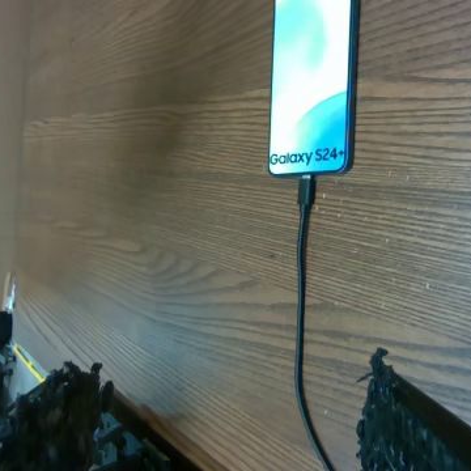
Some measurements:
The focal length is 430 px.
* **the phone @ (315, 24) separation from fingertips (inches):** 12
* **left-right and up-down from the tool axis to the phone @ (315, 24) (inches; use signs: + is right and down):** 2, -3
